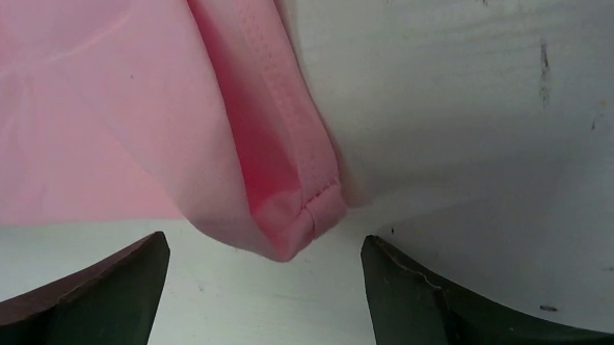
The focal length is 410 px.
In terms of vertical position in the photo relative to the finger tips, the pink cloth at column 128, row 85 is further up.
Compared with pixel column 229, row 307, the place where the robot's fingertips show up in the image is higher.
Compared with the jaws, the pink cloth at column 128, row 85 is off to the left.
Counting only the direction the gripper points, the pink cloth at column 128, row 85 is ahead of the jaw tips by 5.9 centimeters.
